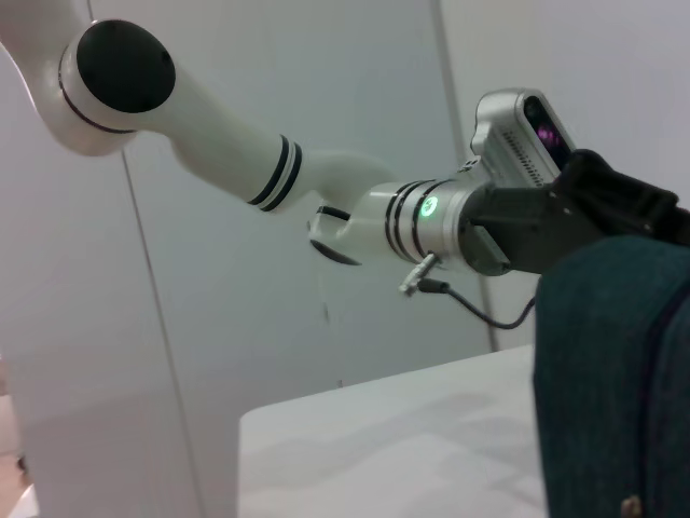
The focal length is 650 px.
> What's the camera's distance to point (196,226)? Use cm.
149.7 centimeters
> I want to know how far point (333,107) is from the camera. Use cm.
147.3 centimeters
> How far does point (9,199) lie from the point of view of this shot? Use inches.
57.7 inches
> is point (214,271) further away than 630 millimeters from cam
yes
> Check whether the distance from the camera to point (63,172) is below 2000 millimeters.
yes
